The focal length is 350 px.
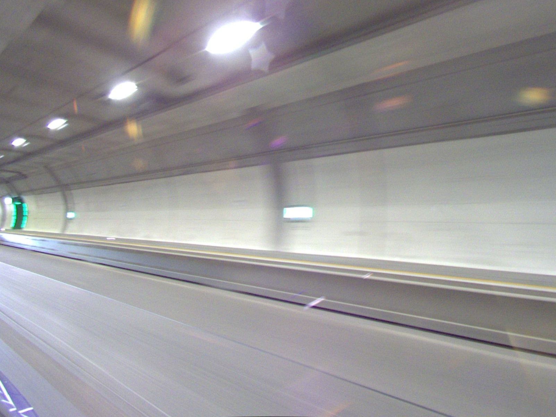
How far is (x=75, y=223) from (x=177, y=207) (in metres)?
12.0

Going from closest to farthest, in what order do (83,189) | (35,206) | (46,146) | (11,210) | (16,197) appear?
(46,146), (83,189), (35,206), (16,197), (11,210)

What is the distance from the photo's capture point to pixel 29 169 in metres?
24.1

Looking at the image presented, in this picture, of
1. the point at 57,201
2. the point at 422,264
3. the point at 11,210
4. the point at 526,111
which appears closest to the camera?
the point at 526,111

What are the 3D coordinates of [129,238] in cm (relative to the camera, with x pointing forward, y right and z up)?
(1832, -792, -155)

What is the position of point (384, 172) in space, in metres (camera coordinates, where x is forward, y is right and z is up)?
(9.53, 2.92, 0.95)

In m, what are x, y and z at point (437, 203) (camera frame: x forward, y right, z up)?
(8.75, 3.99, 0.12)

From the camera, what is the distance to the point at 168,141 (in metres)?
14.4

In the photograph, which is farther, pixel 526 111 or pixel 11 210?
pixel 11 210

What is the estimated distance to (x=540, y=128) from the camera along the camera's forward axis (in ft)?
23.7

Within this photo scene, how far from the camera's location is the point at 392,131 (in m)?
9.03

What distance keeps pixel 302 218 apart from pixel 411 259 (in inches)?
144

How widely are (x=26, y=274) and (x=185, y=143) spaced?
23.4ft

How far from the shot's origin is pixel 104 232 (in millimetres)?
20400

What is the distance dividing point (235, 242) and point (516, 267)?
8801mm

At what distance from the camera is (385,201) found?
9.59 metres

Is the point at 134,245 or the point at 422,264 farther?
the point at 134,245

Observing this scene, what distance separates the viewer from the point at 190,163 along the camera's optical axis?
14.5 meters

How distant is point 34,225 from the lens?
95.0 feet

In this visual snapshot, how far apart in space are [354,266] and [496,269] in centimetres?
308

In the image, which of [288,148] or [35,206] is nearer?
[288,148]

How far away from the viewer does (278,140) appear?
11.4 meters

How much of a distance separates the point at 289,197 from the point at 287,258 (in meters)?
2.04
